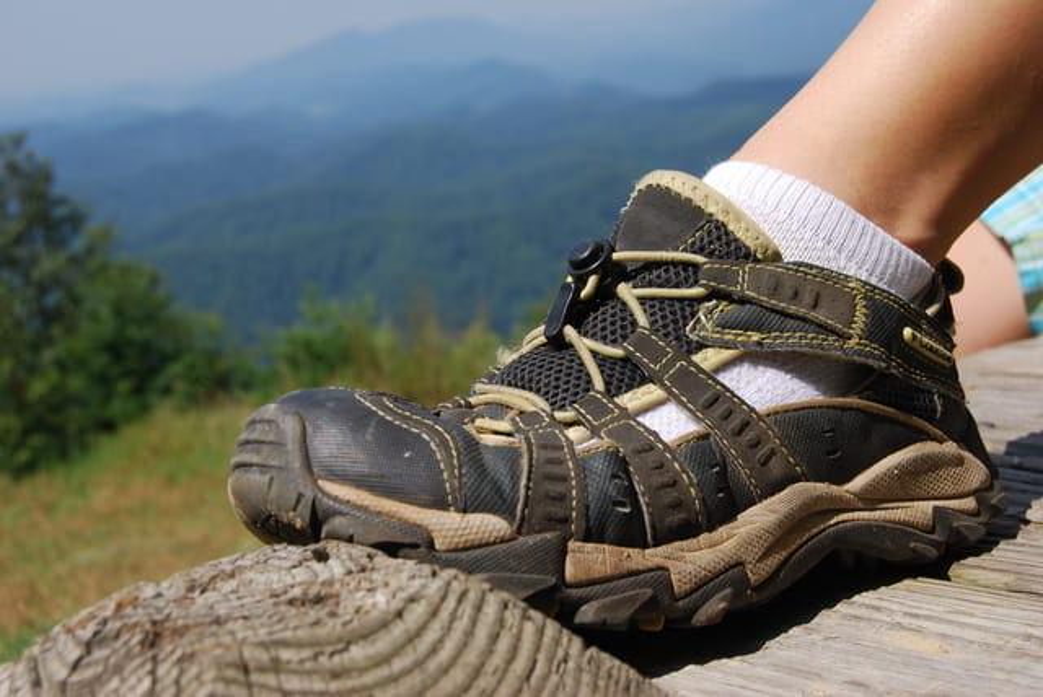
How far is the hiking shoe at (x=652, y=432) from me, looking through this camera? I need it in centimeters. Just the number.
49
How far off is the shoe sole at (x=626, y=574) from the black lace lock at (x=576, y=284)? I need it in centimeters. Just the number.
12
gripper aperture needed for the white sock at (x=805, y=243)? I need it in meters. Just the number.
0.09
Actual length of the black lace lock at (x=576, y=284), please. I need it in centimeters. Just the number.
4
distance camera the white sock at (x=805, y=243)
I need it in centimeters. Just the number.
53
